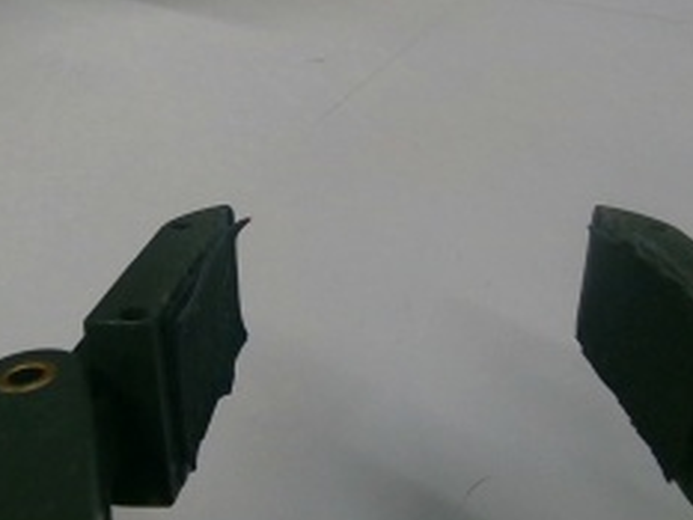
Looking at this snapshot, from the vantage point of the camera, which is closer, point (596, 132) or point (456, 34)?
point (596, 132)

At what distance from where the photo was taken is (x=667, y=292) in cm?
7.9

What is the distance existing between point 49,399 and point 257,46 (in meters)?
0.242

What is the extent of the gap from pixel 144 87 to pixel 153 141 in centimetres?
4.2

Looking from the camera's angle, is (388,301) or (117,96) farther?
(117,96)

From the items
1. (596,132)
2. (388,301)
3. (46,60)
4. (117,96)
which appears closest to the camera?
(388,301)

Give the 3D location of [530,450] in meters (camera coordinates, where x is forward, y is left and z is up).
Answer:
(0.137, -0.039, -0.040)

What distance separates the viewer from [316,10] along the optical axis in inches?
11.98

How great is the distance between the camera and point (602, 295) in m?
0.094

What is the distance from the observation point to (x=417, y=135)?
0.734ft

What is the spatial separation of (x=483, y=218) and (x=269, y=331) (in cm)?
7.2

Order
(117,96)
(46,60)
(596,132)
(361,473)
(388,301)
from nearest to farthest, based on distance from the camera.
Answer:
(361,473) → (388,301) → (596,132) → (117,96) → (46,60)

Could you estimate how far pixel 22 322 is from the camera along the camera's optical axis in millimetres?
175

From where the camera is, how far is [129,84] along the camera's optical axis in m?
0.265

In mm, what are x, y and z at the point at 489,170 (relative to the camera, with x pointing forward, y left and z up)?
(206, -46, 29)

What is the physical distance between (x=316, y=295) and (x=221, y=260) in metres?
0.086

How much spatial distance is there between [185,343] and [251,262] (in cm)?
11.0

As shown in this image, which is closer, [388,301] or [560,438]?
[560,438]

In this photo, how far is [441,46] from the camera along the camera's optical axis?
0.269 meters

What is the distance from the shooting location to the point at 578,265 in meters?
0.174

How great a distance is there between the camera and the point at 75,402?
64 millimetres

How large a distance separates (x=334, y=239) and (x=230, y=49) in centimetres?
13.6

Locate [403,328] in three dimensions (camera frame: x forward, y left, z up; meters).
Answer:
(0.163, -0.014, -0.017)
